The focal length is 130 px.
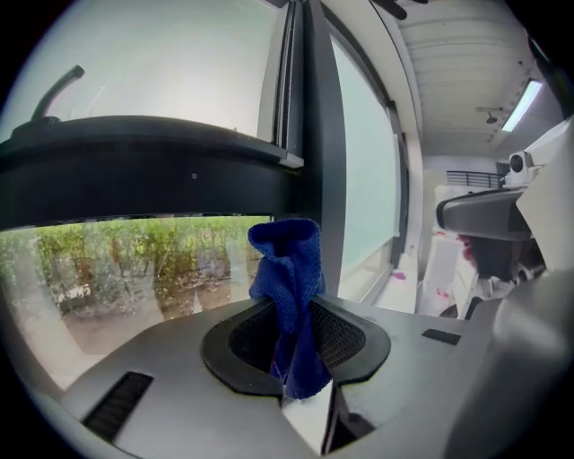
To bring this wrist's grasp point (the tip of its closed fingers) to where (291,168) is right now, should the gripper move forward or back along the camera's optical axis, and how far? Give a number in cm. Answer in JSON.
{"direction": "forward", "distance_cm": 9.0}

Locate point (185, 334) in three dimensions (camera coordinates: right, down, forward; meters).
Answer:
(-0.045, 0.046, 0.041)

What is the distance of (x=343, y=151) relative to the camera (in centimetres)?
20.8

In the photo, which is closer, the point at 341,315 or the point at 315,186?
the point at 341,315

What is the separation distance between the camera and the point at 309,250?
9.4 centimetres

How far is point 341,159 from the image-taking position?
20.4 cm

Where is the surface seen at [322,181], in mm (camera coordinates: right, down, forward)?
(45, -66, 181)

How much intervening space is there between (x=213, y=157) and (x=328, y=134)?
0.163 m

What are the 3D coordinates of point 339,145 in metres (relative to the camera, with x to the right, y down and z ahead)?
(0.081, -0.138, 0.198)

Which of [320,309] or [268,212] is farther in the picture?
[268,212]

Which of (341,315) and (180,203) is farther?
(180,203)

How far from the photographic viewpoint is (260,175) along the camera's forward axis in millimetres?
170

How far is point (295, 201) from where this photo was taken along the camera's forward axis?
0.216 meters

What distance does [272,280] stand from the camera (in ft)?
0.297

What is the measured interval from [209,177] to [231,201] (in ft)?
0.120

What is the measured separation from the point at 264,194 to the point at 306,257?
0.390ft

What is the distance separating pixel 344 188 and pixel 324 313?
0.202m

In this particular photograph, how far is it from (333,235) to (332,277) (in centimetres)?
7.7

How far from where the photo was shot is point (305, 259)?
9.3 centimetres

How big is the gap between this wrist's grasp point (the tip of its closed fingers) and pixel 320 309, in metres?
0.034

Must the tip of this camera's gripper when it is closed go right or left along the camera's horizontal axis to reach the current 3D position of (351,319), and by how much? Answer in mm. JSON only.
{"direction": "right", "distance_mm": 22}

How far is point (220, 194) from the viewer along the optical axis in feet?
0.466

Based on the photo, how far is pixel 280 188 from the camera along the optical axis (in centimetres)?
19.5

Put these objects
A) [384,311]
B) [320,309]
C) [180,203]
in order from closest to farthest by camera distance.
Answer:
[384,311], [320,309], [180,203]

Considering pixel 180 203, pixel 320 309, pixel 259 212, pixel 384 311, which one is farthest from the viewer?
pixel 259 212

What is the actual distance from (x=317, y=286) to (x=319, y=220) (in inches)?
4.50

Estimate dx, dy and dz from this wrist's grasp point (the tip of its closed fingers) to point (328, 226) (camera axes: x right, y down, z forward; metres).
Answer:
(0.050, -0.057, 0.091)
